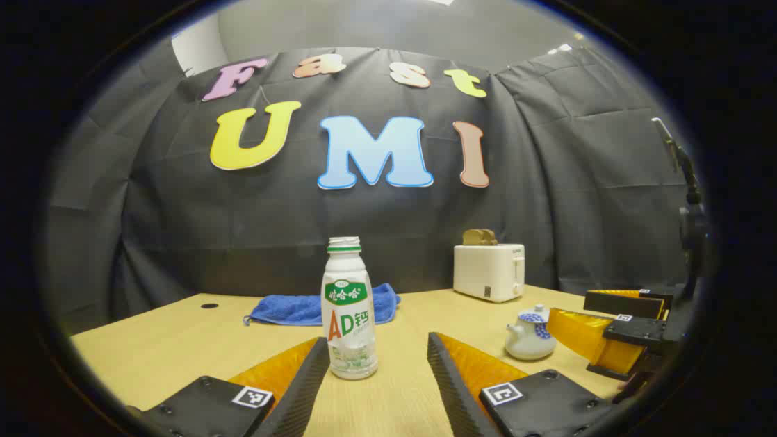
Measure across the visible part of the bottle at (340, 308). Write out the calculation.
Real size ≈ 6.0 cm
Opposite edges: (321, 310), (373, 305)
Apparent size = √((373 − 321)² + (310 − 305)²) = 52 px
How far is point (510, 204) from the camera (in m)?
0.737
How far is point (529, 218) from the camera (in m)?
0.704
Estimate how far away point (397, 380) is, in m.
0.231
